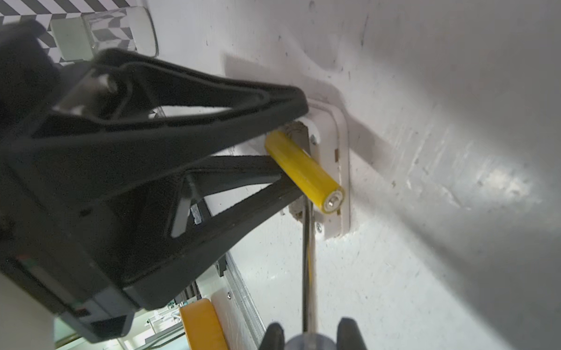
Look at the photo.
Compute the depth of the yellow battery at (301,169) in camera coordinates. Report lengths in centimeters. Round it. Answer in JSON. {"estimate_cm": 12}
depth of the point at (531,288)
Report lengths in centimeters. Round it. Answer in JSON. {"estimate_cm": 7}
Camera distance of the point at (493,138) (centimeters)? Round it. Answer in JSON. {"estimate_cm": 7}
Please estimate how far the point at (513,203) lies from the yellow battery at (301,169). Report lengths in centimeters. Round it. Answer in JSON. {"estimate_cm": 7}
